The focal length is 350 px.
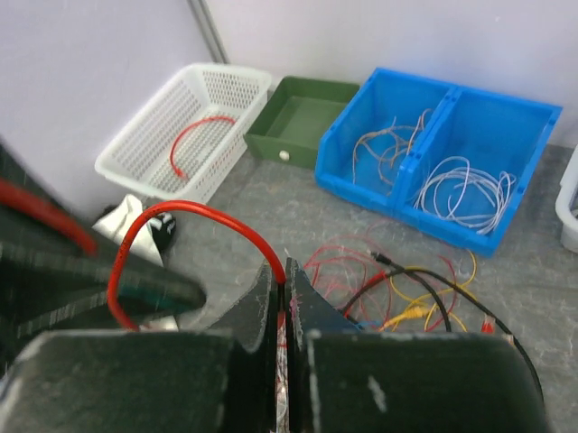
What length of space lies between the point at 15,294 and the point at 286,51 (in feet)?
2.516

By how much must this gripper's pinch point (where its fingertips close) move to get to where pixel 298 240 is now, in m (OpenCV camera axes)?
(0.022, 0.020, 0.477)

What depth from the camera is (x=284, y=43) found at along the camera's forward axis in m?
0.778

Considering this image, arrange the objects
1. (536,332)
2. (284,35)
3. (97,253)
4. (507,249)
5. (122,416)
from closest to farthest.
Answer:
(122,416)
(97,253)
(536,332)
(507,249)
(284,35)

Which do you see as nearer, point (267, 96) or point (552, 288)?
point (552, 288)

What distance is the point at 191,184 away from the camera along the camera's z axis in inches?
24.06

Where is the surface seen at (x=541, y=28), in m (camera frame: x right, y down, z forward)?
(0.372, -0.276, 0.511)

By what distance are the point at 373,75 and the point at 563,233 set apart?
1.305ft

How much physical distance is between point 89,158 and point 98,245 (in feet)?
2.144

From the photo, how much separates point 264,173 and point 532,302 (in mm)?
504

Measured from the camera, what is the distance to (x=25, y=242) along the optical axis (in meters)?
0.142

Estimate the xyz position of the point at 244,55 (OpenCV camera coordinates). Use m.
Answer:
(-0.107, -0.401, 0.870)

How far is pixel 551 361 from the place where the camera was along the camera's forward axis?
1.472 feet

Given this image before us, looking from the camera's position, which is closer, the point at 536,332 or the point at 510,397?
the point at 510,397

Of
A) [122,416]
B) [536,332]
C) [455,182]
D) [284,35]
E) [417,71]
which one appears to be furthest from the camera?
[284,35]

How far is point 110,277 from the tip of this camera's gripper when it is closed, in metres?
0.077

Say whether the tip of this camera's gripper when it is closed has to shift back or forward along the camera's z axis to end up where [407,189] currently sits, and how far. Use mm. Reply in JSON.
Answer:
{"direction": "forward", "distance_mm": 384}

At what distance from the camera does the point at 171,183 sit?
771 millimetres

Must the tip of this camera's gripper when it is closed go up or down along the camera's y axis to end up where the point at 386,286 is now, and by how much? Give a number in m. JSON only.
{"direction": "down", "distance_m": 0.086}

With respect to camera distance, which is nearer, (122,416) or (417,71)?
(122,416)

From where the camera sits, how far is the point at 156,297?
16.6cm

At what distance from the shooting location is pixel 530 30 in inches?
20.46

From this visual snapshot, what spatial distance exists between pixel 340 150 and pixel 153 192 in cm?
34.4

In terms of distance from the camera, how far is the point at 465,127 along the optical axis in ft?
2.055

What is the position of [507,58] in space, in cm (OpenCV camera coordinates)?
(35.7, -25.9, 56.7)

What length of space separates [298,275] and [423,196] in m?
0.545

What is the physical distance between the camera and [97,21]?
25.25 inches
